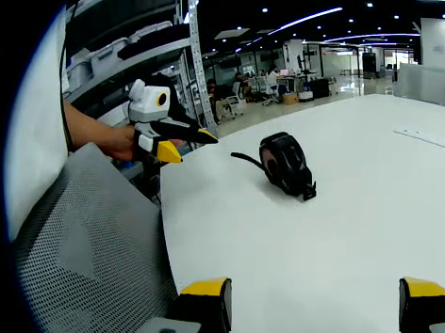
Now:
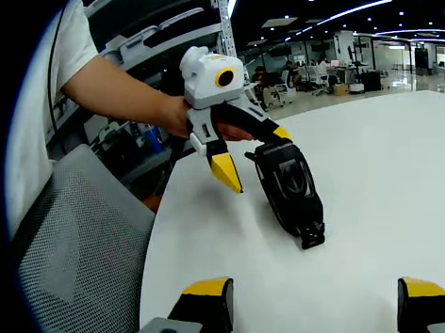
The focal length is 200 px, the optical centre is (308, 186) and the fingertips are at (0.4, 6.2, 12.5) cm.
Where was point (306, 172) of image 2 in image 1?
[301, 152]
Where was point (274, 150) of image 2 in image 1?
[279, 138]
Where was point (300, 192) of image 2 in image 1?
[298, 164]
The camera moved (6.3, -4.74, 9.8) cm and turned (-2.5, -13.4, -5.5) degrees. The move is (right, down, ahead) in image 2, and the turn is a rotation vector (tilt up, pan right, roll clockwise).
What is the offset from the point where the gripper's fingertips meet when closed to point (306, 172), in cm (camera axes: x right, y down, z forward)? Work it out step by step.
In image 1: (301, 152)
Lens distortion: small
With the camera's turn undone = (301, 152) rotated by (2.5, 13.4, 5.5) degrees = (352, 144)
Shift in x = 352 - 306 = 46 px
Pixels from centre = 352 - 308 = 44 px
Depth = (focal length · move right - pixels from centre · move ahead) / shift = (200 · 6.3 - 44 · 9.8) / 46 = (1260 - 431.2) / 46 = 828.8 / 46 = 18.0 cm
Right of the camera = (x - centre x) · depth / focal length = (306 - 308) · 18.0 / 200 = -0.2 cm
Down from the camera = (y - centre y) · depth / focal length = (172 - 186) · 18.0 / 200 = -1.3 cm
Offset = (right, down, depth) - fingertips = (-0.2, -1.3, 18.0) - (0.4, 6.2, 12.5) = (-0.6, -7.5, 5.5) cm
Would the fingertips close on that exact spot? no
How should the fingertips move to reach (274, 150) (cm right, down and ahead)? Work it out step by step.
In image 1: (279, 138)
Lens distortion: small
With the camera's turn undone = (279, 138) rotated by (2.5, 13.4, 5.5) degrees = (331, 129)
Shift in x = 331 - 274 = 57 px
Pixels from centre = 331 - 308 = 23 px
Depth = (focal length · move right - pixels from centre · move ahead) / shift = (200 · 6.3 - 23 · 9.8) / 57 = (1260 - 225.4) / 57 = 1034.6 / 57 = 18.2 cm
Right of the camera ≈ -3.2 cm
Down from the camera ≈ -3.4 cm
Offset = (right, down, depth) - fingertips = (-3.2, -3.4, 18.2) - (0.4, 6.2, 12.5) = (-3.6, -9.6, 5.7) cm
Would the fingertips close on that exact spot? no
